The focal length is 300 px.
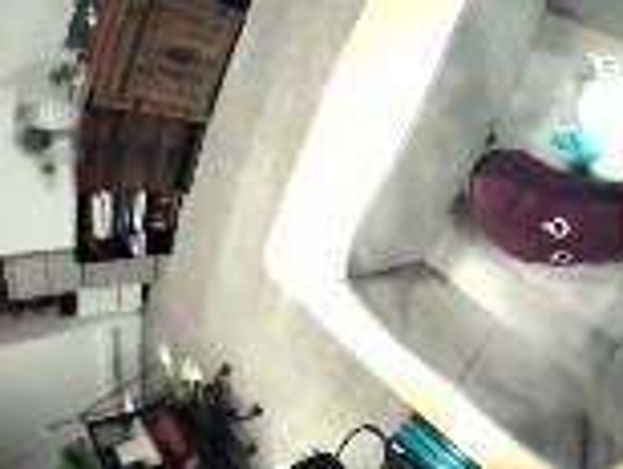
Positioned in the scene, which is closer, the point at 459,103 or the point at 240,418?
the point at 459,103

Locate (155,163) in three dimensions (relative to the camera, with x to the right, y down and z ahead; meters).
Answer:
(-1.097, -0.520, 2.002)

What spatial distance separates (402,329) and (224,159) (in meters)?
1.921

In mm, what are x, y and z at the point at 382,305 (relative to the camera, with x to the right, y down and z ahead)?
(52, 52, 216)

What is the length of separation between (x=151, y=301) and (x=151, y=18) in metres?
2.596

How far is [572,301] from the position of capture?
0.705ft

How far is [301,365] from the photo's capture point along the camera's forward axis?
1521mm

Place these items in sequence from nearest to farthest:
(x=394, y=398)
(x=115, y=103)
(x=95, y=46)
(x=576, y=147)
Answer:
(x=576, y=147)
(x=394, y=398)
(x=95, y=46)
(x=115, y=103)

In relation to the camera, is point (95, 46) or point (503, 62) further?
point (95, 46)

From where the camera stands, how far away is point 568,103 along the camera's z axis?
0.700 feet

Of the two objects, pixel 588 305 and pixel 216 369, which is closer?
pixel 588 305

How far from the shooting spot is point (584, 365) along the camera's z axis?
0.651ft

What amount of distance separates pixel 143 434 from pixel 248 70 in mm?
2559

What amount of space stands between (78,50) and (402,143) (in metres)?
2.231

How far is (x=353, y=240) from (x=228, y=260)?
5.940 feet

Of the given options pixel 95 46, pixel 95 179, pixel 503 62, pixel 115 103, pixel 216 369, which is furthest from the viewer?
pixel 216 369

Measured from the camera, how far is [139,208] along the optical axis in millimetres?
2132

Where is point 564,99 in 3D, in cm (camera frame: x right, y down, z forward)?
(23.1, -13.3, 21.5)

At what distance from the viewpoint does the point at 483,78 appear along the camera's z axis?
204mm

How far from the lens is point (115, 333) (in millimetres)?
2868

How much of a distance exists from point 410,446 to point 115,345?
11.758 ft

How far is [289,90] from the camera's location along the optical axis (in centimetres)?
152.5

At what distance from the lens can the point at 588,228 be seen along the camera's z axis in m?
0.158
